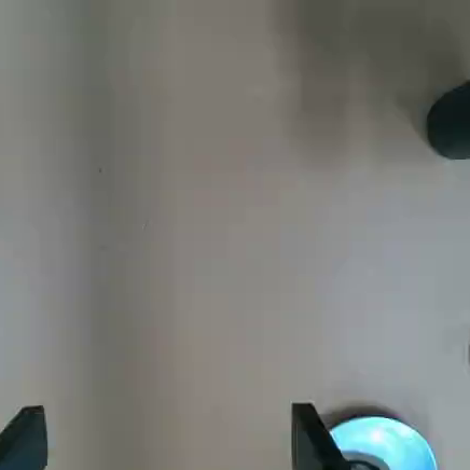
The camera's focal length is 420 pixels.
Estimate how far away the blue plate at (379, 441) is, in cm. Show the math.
Actual size ≈ 15.9 cm
Edge pixels: (339, 424), (437, 468)
Size in pixels = √((437 − 339)² + (468 − 424)²) = 107 px
Depth = focal length × actual size / size in pixels = 420 × 15.9 / 107 = 62.4 cm
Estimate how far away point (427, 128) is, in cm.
57.3
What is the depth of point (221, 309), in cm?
62.3
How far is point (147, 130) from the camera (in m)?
0.590
